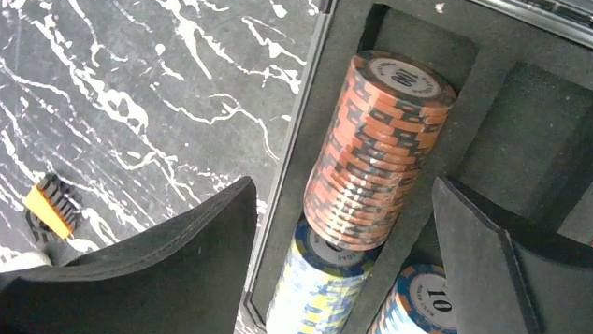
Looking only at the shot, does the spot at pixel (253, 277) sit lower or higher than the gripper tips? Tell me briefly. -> In the shot, the spot at pixel (253, 277) appears lower than the gripper tips.
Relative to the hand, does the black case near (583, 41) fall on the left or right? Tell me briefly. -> Should be right.
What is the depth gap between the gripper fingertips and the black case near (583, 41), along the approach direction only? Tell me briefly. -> Looks like 1.4 centimeters.
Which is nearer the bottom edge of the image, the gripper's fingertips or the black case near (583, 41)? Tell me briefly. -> The gripper's fingertips are closer to the bottom edge than the black case near (583, 41).
